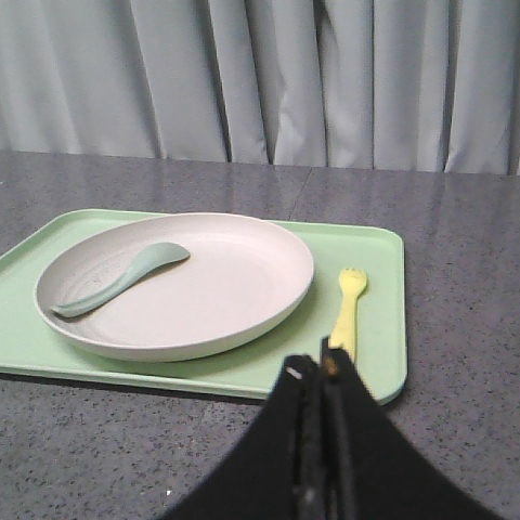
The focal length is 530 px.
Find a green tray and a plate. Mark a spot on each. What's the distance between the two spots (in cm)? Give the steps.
Green tray: at (9, 338), depth ≈ 40.9 cm
Plate: at (247, 275), depth ≈ 48.9 cm
Offset across the image ≈ 17.7 cm
Depth offset = 48.9 - 40.9 = 8.0 cm
Total distance = √(offset across the image² + depth offset²) = √(17.7² + 8.0²) = 19.4 cm
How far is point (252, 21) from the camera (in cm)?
72.9
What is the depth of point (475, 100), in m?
0.714
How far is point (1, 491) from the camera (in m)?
0.291
